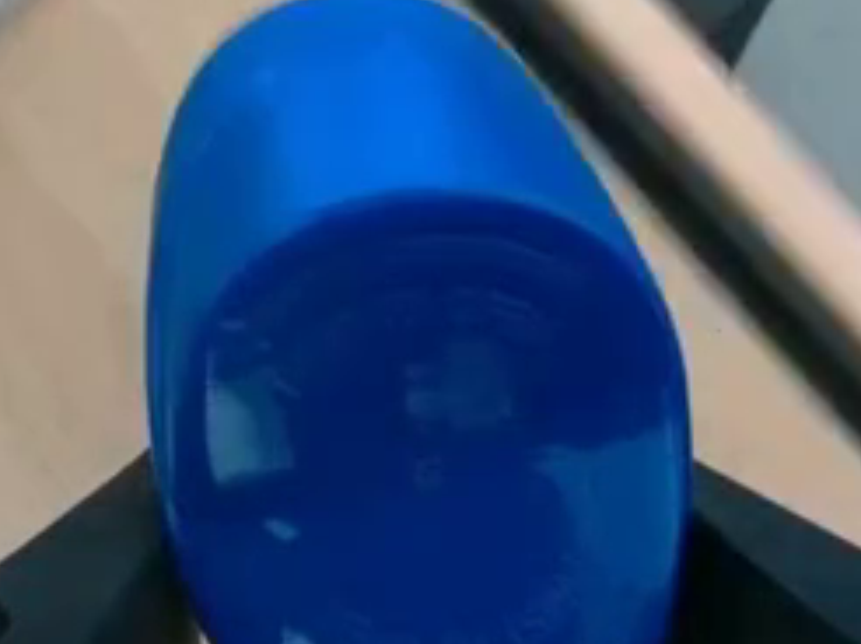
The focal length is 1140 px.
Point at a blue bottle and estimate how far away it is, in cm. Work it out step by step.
Location: (414, 481)
Edge pixels: (148, 386), (687, 386)
Apparent span = 687 − 148 = 539 px
Physical span ≈ 3.7 cm
Distance = focal length × physical span / apparent span = 1140 × 3.7 / 539 = 7.8 cm
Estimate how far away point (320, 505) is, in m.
0.078
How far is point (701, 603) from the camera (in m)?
0.088
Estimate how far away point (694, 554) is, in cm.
8.8
